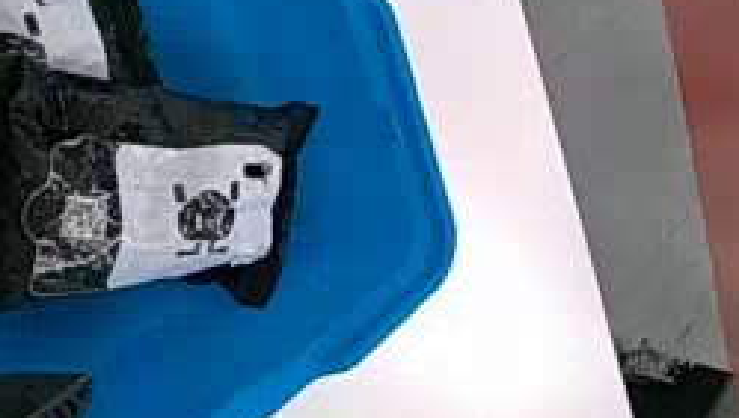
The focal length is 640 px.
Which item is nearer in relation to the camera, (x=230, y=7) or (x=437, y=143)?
(x=230, y=7)

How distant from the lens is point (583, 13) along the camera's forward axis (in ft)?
6.052

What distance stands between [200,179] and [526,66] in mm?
270

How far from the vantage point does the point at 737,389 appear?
1.914 meters

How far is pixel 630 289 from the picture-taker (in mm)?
2155

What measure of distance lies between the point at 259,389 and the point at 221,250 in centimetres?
5.1

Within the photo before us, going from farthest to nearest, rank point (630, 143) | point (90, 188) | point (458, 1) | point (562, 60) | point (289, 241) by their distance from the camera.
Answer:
point (630, 143) → point (562, 60) → point (458, 1) → point (289, 241) → point (90, 188)

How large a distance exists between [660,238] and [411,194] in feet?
7.354

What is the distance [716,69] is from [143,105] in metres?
2.760

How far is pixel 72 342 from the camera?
247mm

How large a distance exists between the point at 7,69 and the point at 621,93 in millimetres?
2088

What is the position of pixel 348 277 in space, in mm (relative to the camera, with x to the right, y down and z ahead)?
(-9, 28, 269)

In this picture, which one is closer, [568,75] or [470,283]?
[470,283]

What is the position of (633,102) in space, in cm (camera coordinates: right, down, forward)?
(84.9, -34.8, 208.6)

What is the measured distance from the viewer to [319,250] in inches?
11.22

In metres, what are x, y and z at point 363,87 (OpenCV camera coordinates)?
(-0.003, -0.048, 0.249)

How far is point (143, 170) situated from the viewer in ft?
0.701

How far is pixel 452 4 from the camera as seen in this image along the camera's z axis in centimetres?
37.1

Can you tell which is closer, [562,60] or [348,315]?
[348,315]

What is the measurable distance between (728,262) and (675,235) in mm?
583

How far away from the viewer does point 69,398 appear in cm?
15.1

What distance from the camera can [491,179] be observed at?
41.1 centimetres

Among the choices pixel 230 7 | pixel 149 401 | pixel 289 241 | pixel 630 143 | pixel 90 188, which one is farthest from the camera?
pixel 630 143
